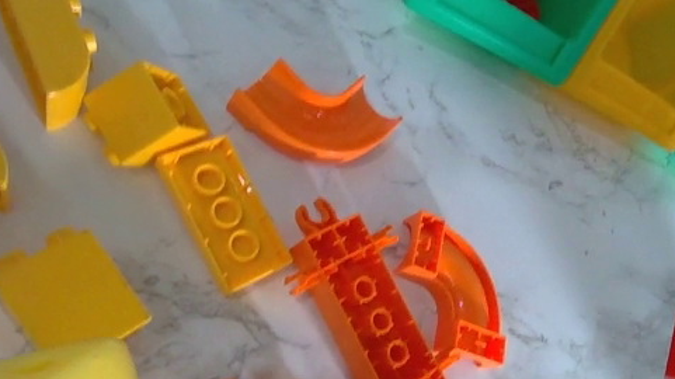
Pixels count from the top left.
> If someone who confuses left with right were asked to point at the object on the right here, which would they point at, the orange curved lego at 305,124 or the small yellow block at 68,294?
The small yellow block
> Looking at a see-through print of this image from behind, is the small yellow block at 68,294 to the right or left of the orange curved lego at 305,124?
Right
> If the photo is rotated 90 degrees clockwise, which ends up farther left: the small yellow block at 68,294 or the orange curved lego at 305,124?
The small yellow block
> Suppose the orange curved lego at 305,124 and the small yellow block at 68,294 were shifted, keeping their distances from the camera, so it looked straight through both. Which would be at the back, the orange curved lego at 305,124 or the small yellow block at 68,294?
The orange curved lego
